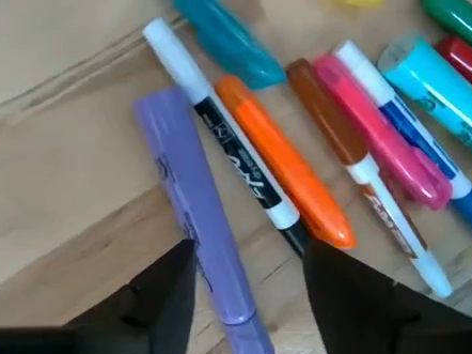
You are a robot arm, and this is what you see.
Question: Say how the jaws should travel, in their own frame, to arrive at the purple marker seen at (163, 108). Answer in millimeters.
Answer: It's 28 millimeters to the left, 42 millimeters up and 19 millimeters forward in the gripper's frame.

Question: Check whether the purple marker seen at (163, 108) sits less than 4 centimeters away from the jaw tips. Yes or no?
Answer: no

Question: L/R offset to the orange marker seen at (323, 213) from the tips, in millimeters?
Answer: It comes to 31 millimeters to the right.

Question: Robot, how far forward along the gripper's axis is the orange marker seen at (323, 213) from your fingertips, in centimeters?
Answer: About 3.1 centimeters along the axis.

